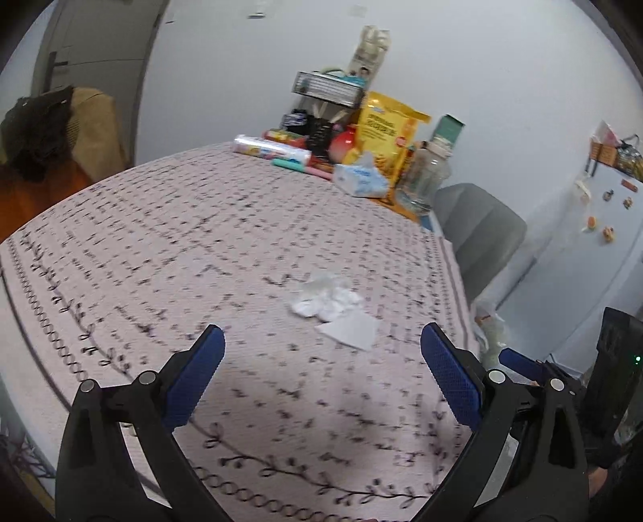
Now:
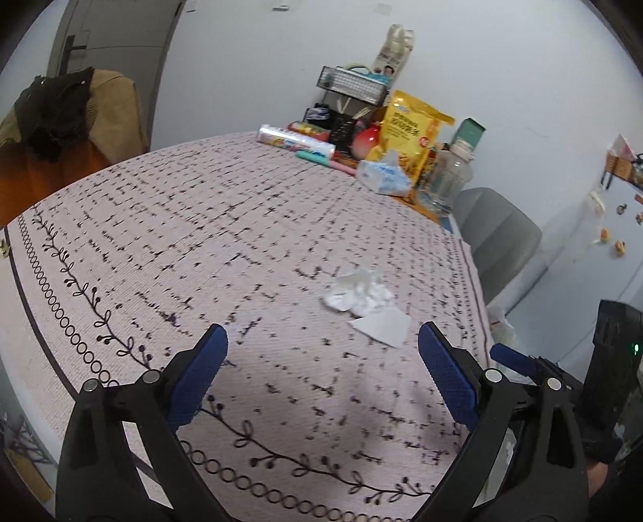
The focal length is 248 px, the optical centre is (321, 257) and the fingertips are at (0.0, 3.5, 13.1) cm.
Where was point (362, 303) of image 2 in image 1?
[327, 308]
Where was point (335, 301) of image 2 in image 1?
[302, 307]
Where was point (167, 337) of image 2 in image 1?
[144, 347]
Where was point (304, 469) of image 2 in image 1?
[271, 469]
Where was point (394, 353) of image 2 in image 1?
[363, 356]
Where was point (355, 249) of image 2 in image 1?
[326, 254]
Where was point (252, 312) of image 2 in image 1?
[222, 321]
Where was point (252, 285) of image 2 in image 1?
[222, 295]
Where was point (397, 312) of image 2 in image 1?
[365, 315]
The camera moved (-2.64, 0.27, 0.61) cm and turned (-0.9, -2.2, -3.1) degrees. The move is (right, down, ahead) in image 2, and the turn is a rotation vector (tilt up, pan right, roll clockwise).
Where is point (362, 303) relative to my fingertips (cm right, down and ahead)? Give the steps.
Match in image 1: (327, 308)
Lens distortion: small
With the camera's turn undone = (327, 308) rotated by (0.9, 2.2, 3.1) degrees = (334, 305)
Disparity in x = 334 - 362 = -28 px
Pixels from centre = 334 - 321 = 13 px
Depth = (focal length * move right - pixels from centre * move ahead) / disparity = (248 * (-2.64) - 13 * 0.61) / (-28) = (-654.72 - 7.93) / (-28) = -662.65 / (-28) = 23.7 cm
Right of the camera: about 4.1 cm
Down from the camera: about 4.5 cm
From the fingertips = (right, down, depth) - fingertips = (4.1, 4.5, 23.7) - (0.0, 3.5, 13.1) = (4.1, 1.0, 10.6) cm
Would the fingertips close on that exact spot? no
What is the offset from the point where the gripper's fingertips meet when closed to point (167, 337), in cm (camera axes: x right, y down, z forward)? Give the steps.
Match in image 1: (144, 347)
Lens distortion: too large to triangulate
Depth: about 15.7 cm
Right of the camera: about -11.9 cm
Down from the camera: about 6.2 cm
From the fingertips = (right, down, depth) - fingertips = (-11.9, 6.2, 15.7) - (0.0, 3.5, 13.1) = (-11.9, 2.7, 2.6) cm
Would the fingertips close on that exact spot? no
